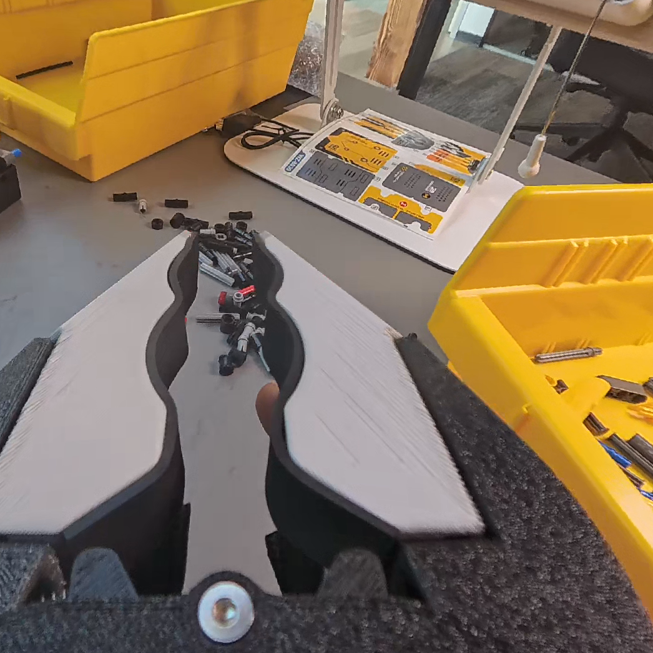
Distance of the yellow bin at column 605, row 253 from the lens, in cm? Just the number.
26.5
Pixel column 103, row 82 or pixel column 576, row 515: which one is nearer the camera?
pixel column 576, row 515
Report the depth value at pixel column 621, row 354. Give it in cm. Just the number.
32.6
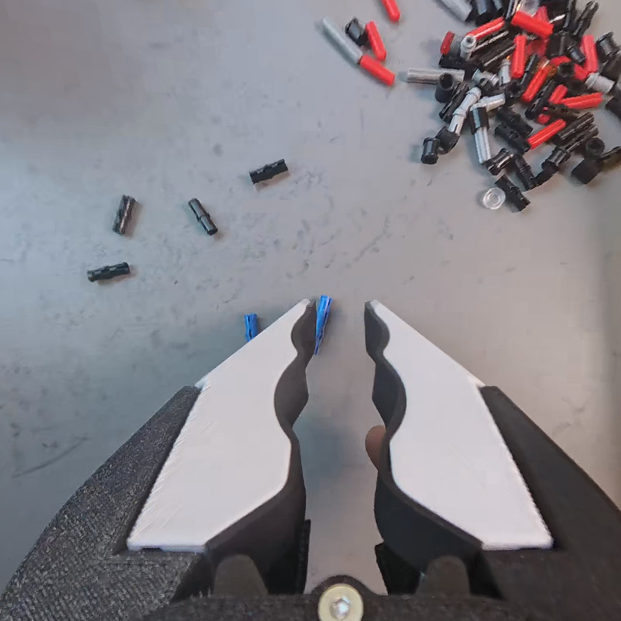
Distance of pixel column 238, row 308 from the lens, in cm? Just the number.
17.5
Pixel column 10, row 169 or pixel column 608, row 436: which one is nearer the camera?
pixel column 608, row 436
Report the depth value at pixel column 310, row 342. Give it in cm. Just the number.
12.2
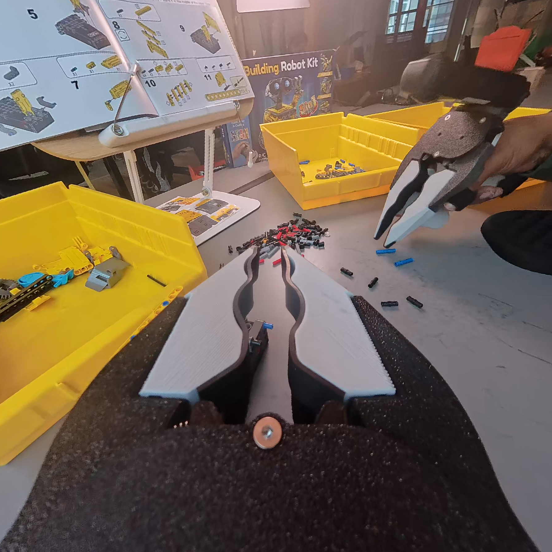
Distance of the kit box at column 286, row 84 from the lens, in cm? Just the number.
62.1
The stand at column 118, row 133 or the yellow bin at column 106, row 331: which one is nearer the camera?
yellow bin
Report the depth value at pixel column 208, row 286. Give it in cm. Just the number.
10.2
